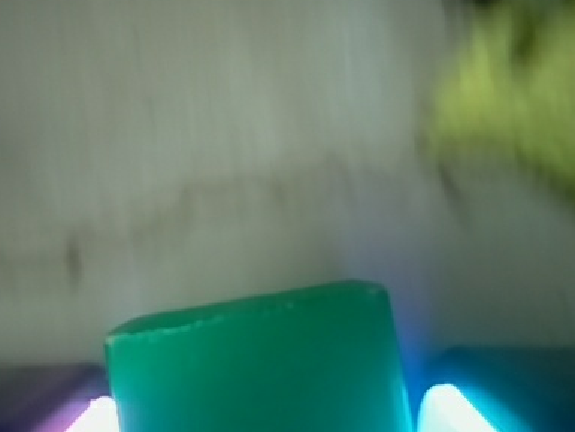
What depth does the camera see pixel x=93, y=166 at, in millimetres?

Its depth is about 67 mm.

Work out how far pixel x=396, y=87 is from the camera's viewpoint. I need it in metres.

About 0.07 m from the camera.

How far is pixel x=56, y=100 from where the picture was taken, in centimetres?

It's 7 cm away.

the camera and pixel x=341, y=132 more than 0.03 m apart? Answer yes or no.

yes

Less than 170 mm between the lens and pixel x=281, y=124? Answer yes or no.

yes

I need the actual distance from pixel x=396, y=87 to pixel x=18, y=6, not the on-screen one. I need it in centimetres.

I get 6 cm.

